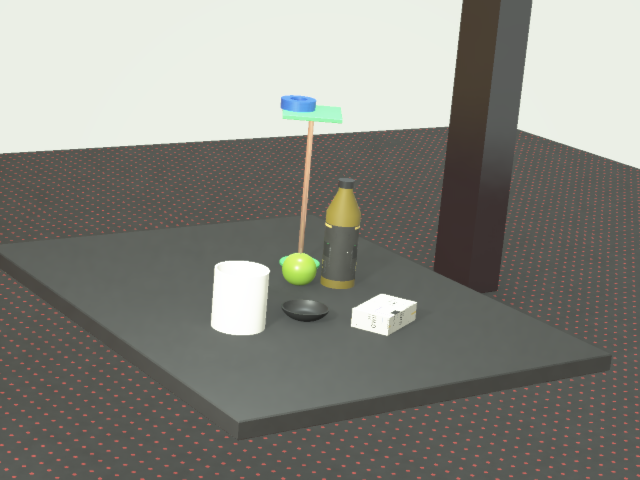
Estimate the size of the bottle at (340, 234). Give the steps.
True size ≈ 20.4 cm
Opposite edges: (336, 288), (346, 178)
Apparent size = √((346 - 336)² + (288 - 178)²) = 110 px
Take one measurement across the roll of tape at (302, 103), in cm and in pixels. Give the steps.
True size ≈ 6.2 cm
Opposite edges: (281, 102), (315, 105)
Apparent size = √((315 - 281)² + (105 - 102)²) = 34 px
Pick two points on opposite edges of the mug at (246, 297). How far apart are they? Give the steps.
True size ≈ 8.7 cm
Opposite edges: (213, 296), (266, 299)
Apparent size = √((266 - 213)² + (299 - 296)²) = 53 px
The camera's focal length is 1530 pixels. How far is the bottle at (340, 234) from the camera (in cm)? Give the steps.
Depth = focal length · true size / apparent size = 1530 · 20.4 / 110 = 283.7 cm
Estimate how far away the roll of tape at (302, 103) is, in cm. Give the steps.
Depth = focal length · true size / apparent size = 1530 · 6.2 / 34 = 279.0 cm
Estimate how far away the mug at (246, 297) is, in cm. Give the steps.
Depth = focal length · true size / apparent size = 1530 · 8.7 / 53 = 251.2 cm
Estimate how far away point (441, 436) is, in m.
4.43
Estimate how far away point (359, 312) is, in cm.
258.0
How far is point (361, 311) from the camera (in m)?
2.58
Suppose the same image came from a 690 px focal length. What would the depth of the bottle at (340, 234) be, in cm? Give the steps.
Depth = focal length · true size / apparent size = 690 · 20.4 / 110 = 128.0 cm
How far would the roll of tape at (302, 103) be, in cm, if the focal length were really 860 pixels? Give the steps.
Depth = focal length · true size / apparent size = 860 · 6.2 / 34 = 156.8 cm
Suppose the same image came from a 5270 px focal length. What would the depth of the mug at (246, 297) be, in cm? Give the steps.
Depth = focal length · true size / apparent size = 5270 · 8.7 / 53 = 865.1 cm
